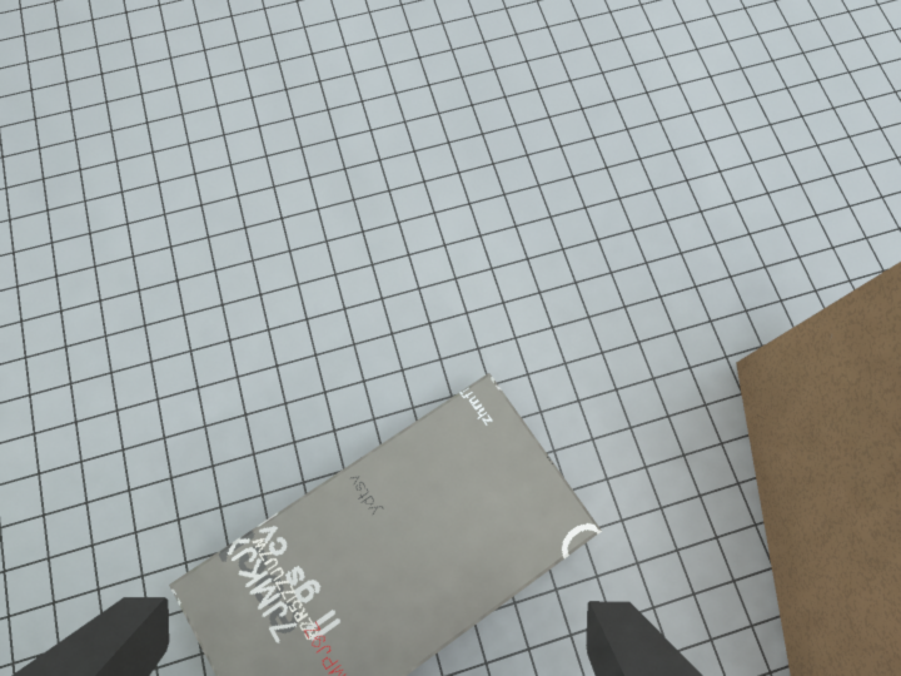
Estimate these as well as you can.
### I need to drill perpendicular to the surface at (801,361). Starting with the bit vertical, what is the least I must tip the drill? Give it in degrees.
90°

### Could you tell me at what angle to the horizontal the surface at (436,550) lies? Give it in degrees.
0°

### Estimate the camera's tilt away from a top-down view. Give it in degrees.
17°

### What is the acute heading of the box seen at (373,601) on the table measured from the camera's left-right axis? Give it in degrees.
34°

